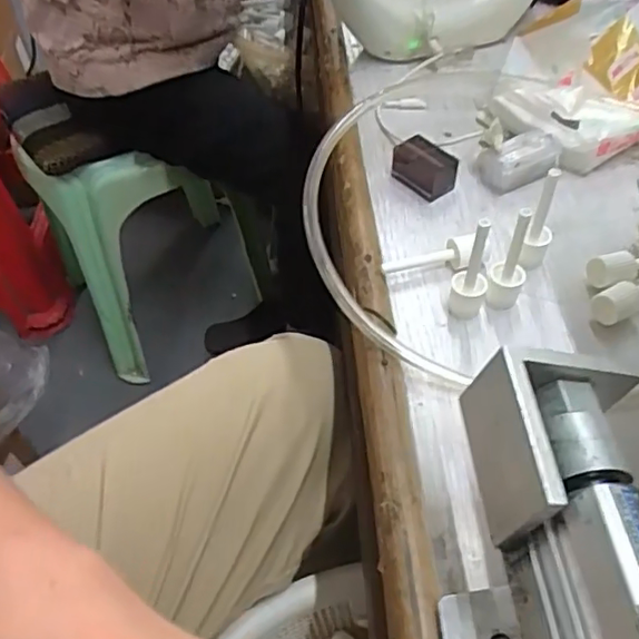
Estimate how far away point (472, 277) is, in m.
0.334
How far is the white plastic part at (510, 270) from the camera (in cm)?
34.5
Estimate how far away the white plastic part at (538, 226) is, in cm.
36.2
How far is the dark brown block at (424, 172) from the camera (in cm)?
43.0
